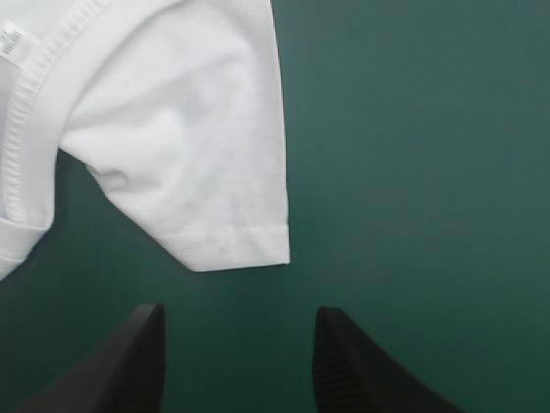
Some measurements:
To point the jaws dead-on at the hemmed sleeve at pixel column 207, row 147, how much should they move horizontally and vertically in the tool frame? Go 15 millimeters to the left and 18 millimeters up.
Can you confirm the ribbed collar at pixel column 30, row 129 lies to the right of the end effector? No.
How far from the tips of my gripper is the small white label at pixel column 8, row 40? Looks like 196 millimeters.
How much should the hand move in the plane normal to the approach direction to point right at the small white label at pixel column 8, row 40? To line the gripper up with the small white label at pixel column 8, row 40 in its own frame, it should move 111 millimeters to the left and 68 millimeters up.
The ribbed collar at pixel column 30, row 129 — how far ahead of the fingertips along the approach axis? Approximately 137 millimeters.
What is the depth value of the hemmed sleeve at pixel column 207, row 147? Roughly 242 millimeters from the viewpoint.
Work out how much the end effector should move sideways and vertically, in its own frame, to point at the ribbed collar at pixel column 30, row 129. Aligning the claw with the ribbed collar at pixel column 30, row 129 in the gripper frame takes 102 millimeters to the left and 27 millimeters up.
